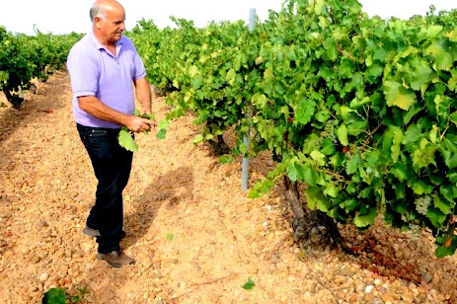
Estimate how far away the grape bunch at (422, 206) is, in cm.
293.9
